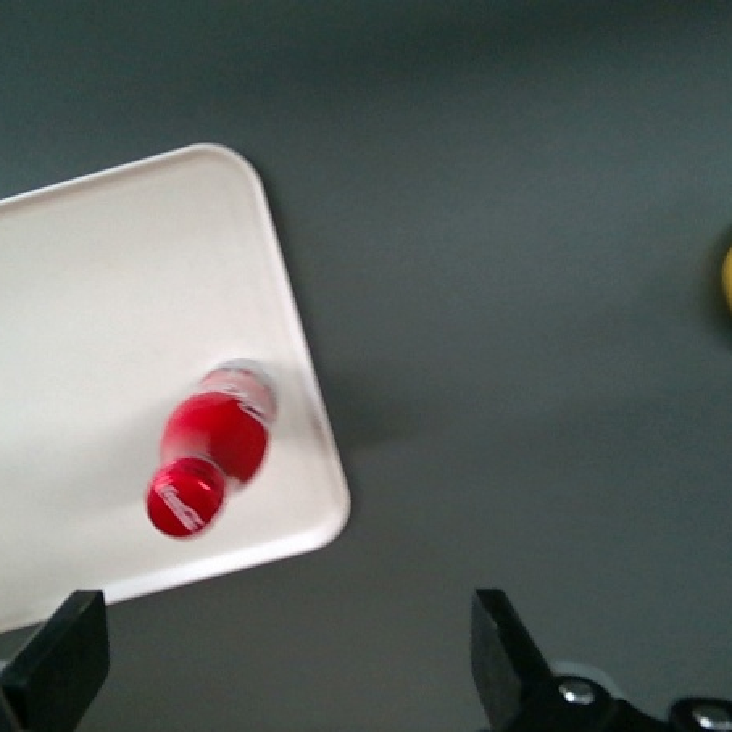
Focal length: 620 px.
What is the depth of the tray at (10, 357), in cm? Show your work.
True size ≈ 26.9 cm
Edge pixels: (6, 200), (119, 600)
Size in the image = sqrt((119 - 6)^2 + (600 - 200)^2) = 416 px
Distance = focal length * true size / size in the image = 620 * 26.9 / 416 = 40.1 cm
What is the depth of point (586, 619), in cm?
44.4
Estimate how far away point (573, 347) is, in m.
0.406
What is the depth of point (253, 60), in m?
0.367
